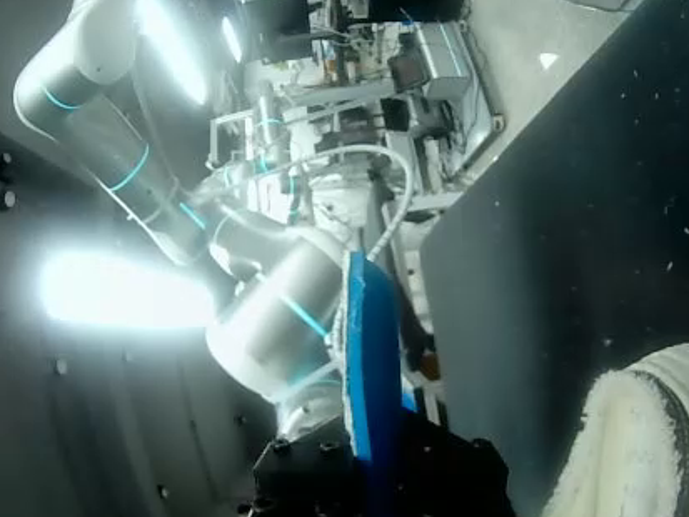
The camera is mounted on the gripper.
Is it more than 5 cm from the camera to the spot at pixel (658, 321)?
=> yes
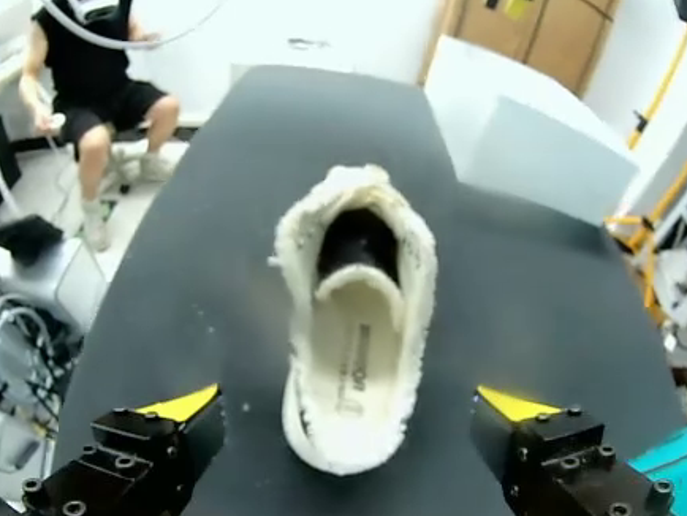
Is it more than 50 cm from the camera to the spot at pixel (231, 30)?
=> yes
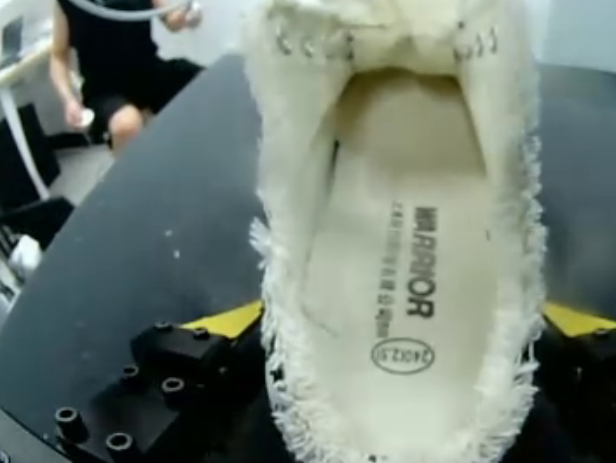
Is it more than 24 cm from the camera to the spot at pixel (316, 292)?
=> no
